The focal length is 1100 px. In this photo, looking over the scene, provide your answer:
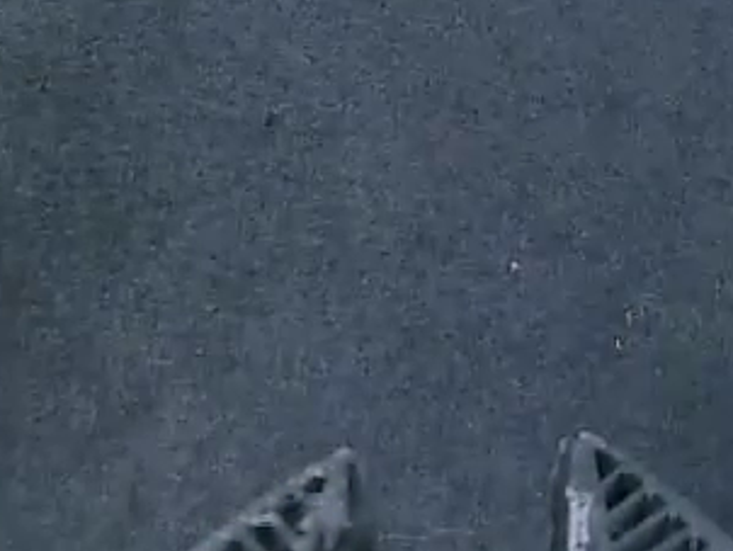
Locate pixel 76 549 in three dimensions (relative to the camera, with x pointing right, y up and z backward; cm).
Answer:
(-5.8, -5.5, -22.2)

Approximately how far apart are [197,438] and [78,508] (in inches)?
1.06

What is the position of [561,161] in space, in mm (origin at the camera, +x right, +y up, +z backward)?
(45, 26, -252)

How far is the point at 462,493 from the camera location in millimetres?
221

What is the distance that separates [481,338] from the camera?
9.24 inches

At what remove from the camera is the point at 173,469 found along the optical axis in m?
0.228

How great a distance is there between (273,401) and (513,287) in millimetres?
57

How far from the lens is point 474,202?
24.9 cm

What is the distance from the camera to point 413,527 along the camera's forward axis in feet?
0.717

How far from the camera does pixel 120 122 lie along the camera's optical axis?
26.6 centimetres

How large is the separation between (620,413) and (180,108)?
0.409ft

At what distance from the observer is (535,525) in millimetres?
217

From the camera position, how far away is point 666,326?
0.761ft

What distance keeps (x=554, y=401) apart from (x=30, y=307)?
116mm

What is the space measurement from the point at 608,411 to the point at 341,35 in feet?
0.370

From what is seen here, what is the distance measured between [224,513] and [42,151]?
0.098 metres

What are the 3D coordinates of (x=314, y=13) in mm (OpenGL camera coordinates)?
(-12, 64, -275)

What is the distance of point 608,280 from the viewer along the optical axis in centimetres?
23.8
